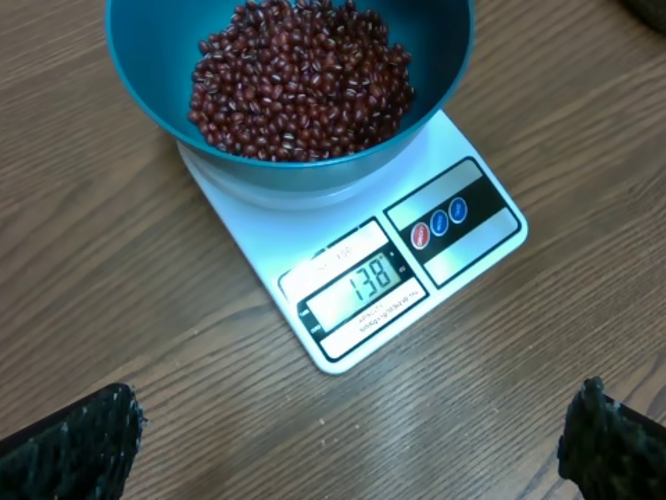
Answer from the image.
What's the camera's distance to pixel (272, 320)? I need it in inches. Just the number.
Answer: 10.4
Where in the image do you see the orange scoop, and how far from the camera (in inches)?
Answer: Not in the image
